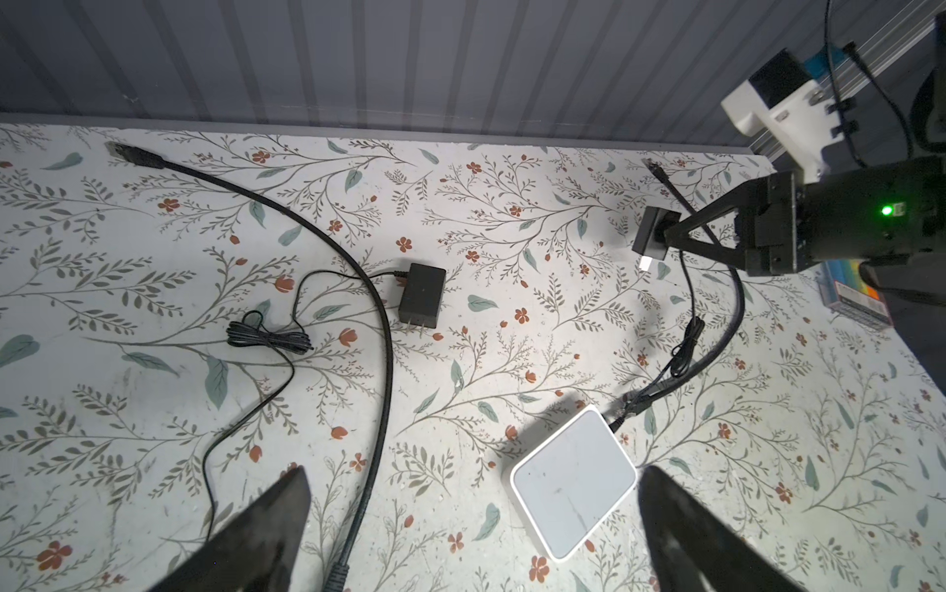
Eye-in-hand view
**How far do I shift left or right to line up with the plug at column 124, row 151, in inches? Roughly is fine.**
About 12 inches left.

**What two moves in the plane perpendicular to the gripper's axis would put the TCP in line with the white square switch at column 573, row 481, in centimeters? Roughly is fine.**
It's 8 centimeters right and 16 centimeters down in the gripper's frame.

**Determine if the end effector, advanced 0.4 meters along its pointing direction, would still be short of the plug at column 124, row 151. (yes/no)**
no

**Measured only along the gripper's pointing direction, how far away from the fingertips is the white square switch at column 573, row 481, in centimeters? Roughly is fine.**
12 centimeters ahead.

